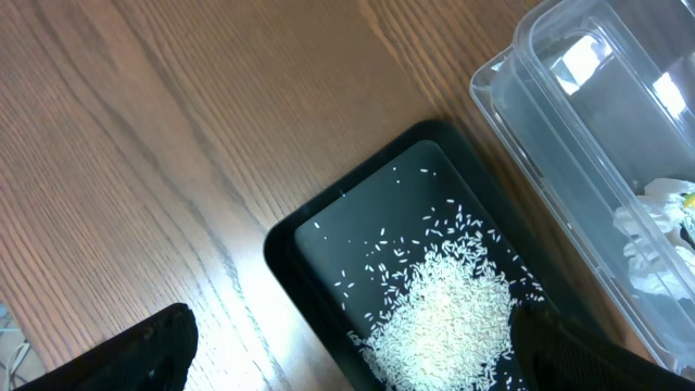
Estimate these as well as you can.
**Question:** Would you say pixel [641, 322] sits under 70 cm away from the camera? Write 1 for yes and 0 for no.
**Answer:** 1

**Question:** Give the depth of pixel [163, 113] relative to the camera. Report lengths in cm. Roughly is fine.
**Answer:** Maybe 34 cm.

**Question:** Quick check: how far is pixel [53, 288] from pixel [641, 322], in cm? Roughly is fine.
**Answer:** It comes to 55 cm.

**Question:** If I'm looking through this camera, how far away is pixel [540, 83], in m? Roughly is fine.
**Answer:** Pixel [540, 83] sits about 0.25 m away.

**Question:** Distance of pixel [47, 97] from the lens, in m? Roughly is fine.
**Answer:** Around 0.35 m.

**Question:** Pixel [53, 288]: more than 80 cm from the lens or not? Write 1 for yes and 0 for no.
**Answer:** 0

